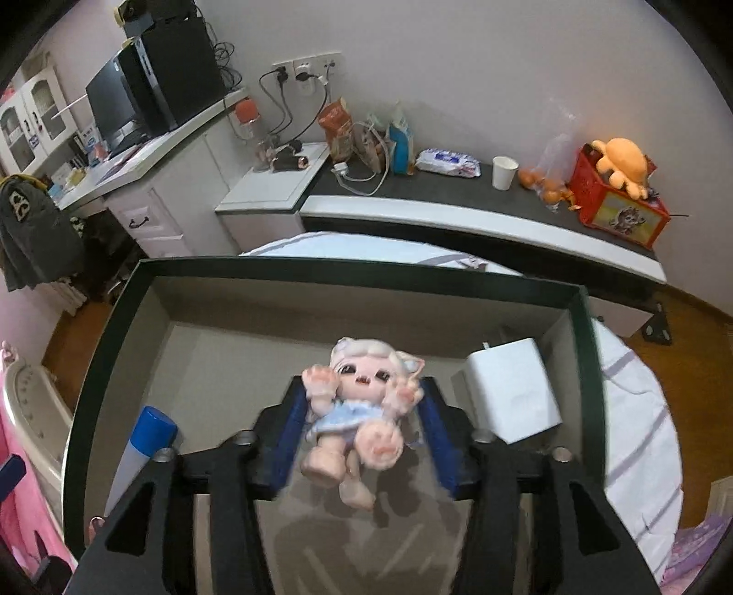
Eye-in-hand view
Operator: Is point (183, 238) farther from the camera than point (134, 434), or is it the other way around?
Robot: Point (183, 238)
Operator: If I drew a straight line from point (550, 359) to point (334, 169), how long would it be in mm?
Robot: About 863 millimeters
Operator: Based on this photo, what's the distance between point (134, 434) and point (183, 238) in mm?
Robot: About 734 millimeters
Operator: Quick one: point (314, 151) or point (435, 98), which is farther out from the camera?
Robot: Point (314, 151)
